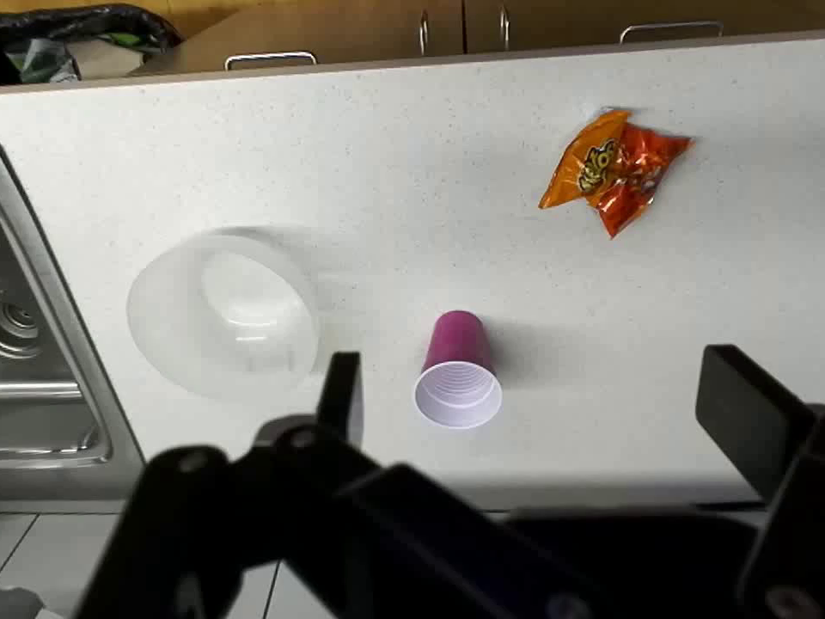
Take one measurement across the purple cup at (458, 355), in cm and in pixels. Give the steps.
Actual size ≈ 13.2 cm
Endpoints: (458, 310), (458, 428)
Size in the image = 428 - 310 = 118 px
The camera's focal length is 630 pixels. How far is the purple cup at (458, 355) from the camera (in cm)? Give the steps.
Depth = focal length · actual size / size in the image = 630 · 13.2 / 118 = 70.5 cm
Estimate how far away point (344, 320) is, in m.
0.742
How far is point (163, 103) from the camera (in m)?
0.609
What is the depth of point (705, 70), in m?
0.560
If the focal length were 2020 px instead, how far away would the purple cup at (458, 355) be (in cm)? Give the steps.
Depth = focal length · actual size / size in the image = 2020 · 13.2 / 118 = 226.0 cm
